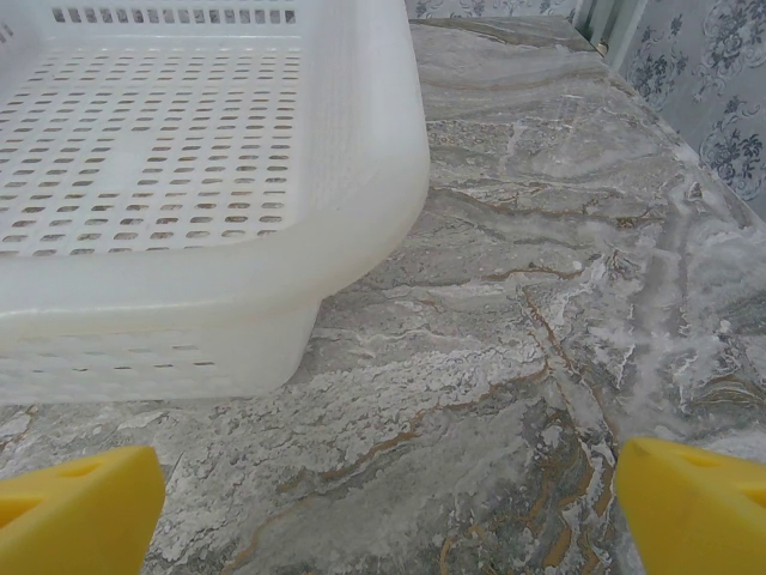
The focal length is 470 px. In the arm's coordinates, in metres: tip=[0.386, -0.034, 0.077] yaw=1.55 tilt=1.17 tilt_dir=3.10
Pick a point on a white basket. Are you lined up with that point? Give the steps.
White basket: at (171, 126)
Where the gripper would land if it went straight down: (384, 542)
Error right in the image ≈ -0.117 m
Error up in the image ≈ 0.210 m
Image right, in the arm's axes = (cos(yaw), sin(yaw)) = (cos(1.55), sin(1.55)) = (0.021, 1.000)
Image up, in the arm's axes = (-sin(yaw), cos(yaw)) = (-1.000, 0.021)
Move = error right · image right + error up · image up = -0.117 · (0.021, 1.000) + 0.210 · (-1.000, 0.021) = (-0.212, -0.113) m
Target = tip + move = (0.386, -0.034) + (-0.212, -0.113) = (0.174, -0.147) m
Length of the move = √((-0.212)² + (-0.113)²) = 0.240 m
Lined up (within 0.02 m)? 0.240 ≥ 0.02, so no
